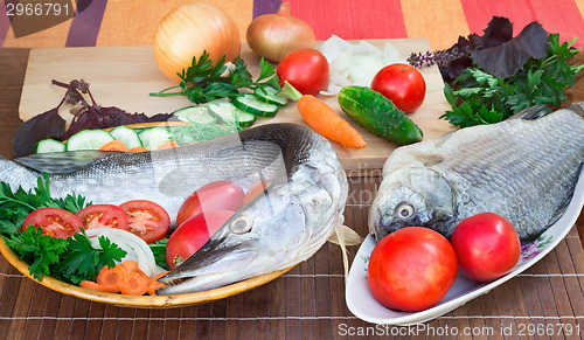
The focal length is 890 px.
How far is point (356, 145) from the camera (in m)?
0.928
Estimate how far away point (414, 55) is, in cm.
105.6
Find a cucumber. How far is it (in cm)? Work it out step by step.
Position in the image: (379, 115)
Opposite edges: (340, 91), (419, 140)
Span in pixels = √((419 - 340)² + (140 - 91)²) = 93 px
Actual span ≈ 9.7 cm
Depth = focal length · actual span / span in pixels = 890 · 9.7 / 93 = 92.8 cm
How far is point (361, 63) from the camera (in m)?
1.042
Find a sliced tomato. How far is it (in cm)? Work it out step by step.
Position in the image: (54, 222)
Opposite edges: (25, 219), (81, 226)
Span in pixels = √((81 - 25)² + (226 - 219)²) = 56 px
Actual span ≈ 4.8 cm
Depth = focal length · actual span / span in pixels = 890 · 4.8 / 56 = 76.3 cm
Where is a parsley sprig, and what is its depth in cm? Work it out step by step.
Position in the image: (219, 80)
Opposite edges: (151, 94), (275, 73)
Span in pixels = √((275 - 151)² + (94 - 73)²) = 126 px
Actual span ≈ 13.9 cm
Depth = focal length · actual span / span in pixels = 890 · 13.9 / 126 = 98.2 cm
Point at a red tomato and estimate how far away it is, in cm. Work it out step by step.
Position in the image: (411, 269)
Opposite edges: (370, 289), (453, 249)
Span in pixels = √((453 - 370)² + (289 - 249)²) = 92 px
Actual span ≈ 7.5 cm
Depth = focal length · actual span / span in pixels = 890 · 7.5 / 92 = 72.6 cm
